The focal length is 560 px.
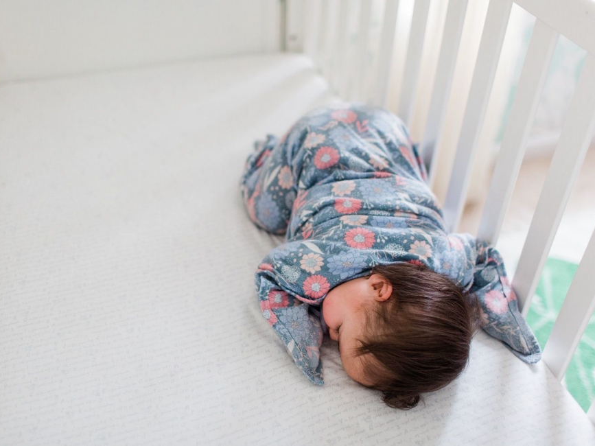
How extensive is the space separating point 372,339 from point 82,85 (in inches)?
45.5

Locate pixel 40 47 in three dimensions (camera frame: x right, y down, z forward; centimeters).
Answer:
(-70, -48, 151)

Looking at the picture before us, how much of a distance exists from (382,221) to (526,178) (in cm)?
124

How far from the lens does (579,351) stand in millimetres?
1420

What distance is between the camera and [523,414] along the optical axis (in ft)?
2.85

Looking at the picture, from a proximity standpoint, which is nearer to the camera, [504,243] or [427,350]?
[427,350]

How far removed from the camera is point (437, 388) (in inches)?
33.1

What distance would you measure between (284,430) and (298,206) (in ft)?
1.48

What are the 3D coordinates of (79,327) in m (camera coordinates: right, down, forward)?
(-0.38, 0.18, 0.95)

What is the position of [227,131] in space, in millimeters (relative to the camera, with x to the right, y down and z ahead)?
(-184, -240, 1454)

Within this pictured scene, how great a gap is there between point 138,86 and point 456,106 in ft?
3.03

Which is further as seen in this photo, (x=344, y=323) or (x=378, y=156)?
(x=378, y=156)

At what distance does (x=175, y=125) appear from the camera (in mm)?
1451

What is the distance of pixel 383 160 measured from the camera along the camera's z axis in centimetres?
112

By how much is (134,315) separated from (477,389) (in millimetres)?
590

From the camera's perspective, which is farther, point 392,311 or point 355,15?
point 355,15

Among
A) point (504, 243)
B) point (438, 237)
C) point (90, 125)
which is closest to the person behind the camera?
point (438, 237)

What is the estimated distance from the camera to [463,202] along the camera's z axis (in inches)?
46.0

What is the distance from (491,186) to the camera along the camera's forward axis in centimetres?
106

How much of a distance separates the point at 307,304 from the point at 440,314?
0.77ft

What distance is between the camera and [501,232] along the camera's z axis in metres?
1.81

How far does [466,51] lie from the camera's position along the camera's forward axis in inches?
61.2

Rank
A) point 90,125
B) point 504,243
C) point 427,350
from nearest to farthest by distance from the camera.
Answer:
point 427,350 → point 90,125 → point 504,243
